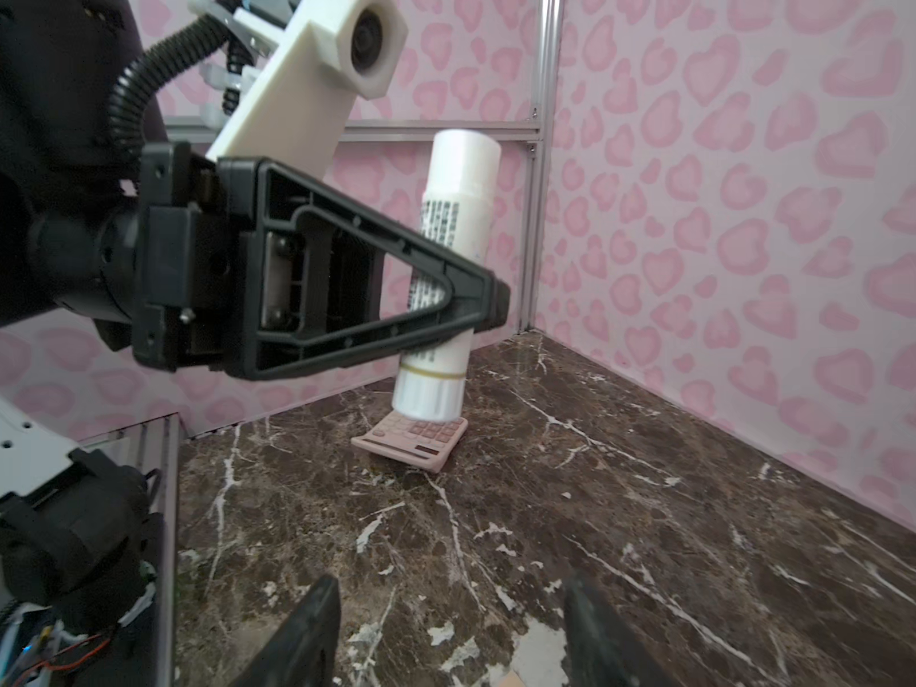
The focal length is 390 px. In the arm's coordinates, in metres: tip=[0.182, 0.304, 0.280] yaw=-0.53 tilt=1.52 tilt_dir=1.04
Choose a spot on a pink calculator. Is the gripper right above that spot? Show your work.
Pink calculator: at (414, 439)
Spot straight below the gripper: below the picture
Error right in the picture: about -0.049 m
Error up in the picture: about 0.343 m
Picture right, in the arm's axes = (cos(yaw), sin(yaw)) = (cos(-0.53), sin(-0.53)) = (0.863, -0.506)
Picture up, in the arm's axes = (-sin(yaw), cos(yaw)) = (0.506, 0.863)
Move = error right * picture right + error up * picture up = -0.049 * (0.863, -0.506) + 0.343 * (0.506, 0.863) = (0.131, 0.321) m
New position = tip + move = (0.182, 0.304) + (0.131, 0.321) = (0.313, 0.625) m
Length of the move = sqrt(0.131^2 + 0.321^2) = 0.347 m
Lined up (within 0.02 m)? 0.347 >= 0.02, so no
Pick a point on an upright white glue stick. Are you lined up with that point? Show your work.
Upright white glue stick: at (458, 196)
Spot straight below the gripper: below the picture
Error right in the picture: about 0.006 m
Error up in the picture: about 0.072 m
Picture right, in the arm's axes = (cos(yaw), sin(yaw)) = (cos(-0.53), sin(-0.53)) = (0.863, -0.506)
Picture up, in the arm's axes = (-sin(yaw), cos(yaw)) = (0.506, 0.863)
Move = error right * picture right + error up * picture up = 0.006 * (0.863, -0.506) + 0.072 * (0.506, 0.863) = (0.042, 0.059) m
New position = tip + move = (0.182, 0.304) + (0.042, 0.059) = (0.224, 0.363) m
Length of the move = sqrt(0.042^2 + 0.059^2) = 0.072 m
Lined up (within 0.02 m)? 0.072 >= 0.02, so no
